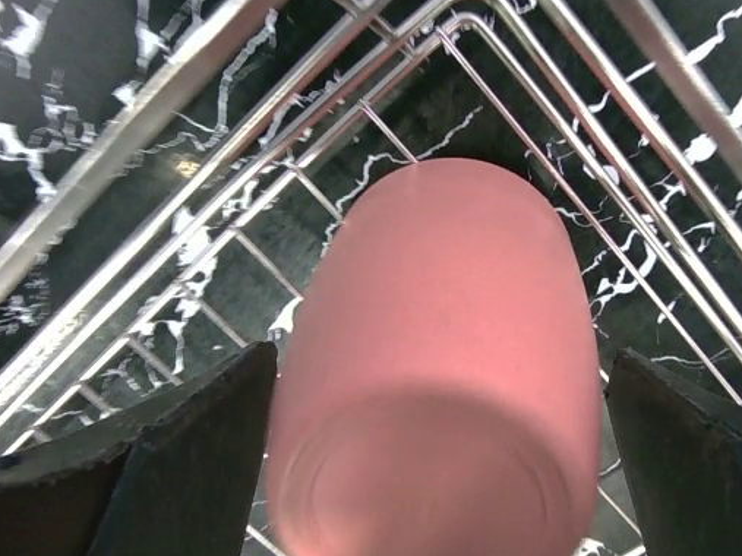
Query: you're the gripper. is the pink cup at pixel (438, 485) less than 42 mm from your fingertips?
Options: No | Yes
Result: No
